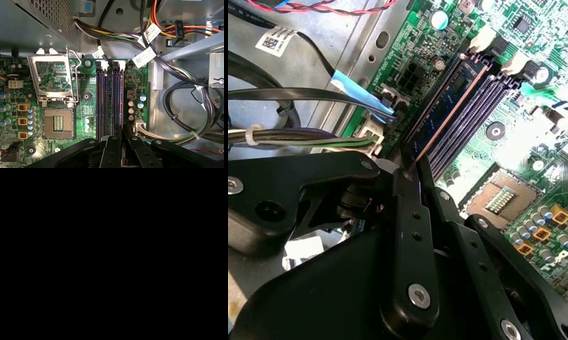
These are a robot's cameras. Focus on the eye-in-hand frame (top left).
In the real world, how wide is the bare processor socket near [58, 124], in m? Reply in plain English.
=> Somewhere near 0.040 m.
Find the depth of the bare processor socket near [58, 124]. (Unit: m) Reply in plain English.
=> The depth is 0.183 m.
